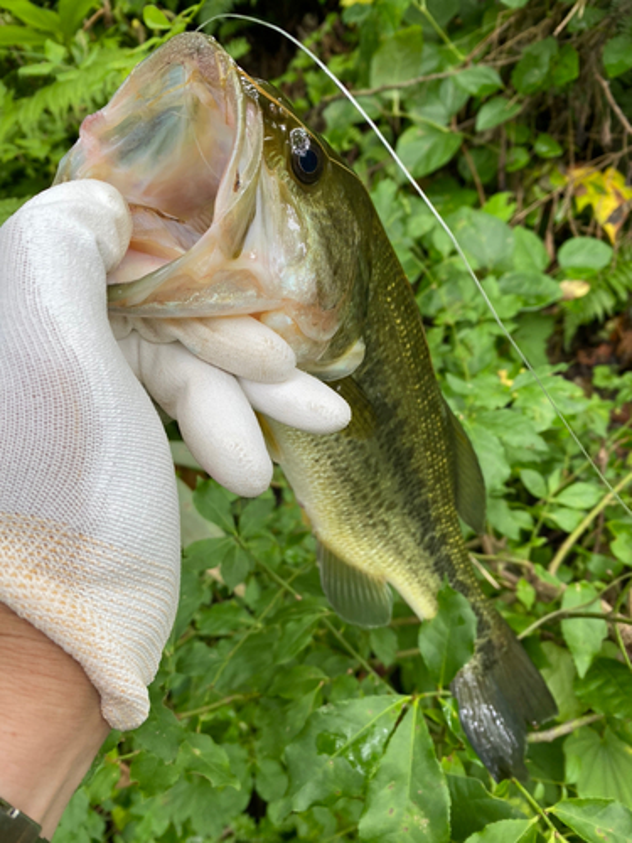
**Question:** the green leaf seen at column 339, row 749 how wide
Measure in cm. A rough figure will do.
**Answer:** 4

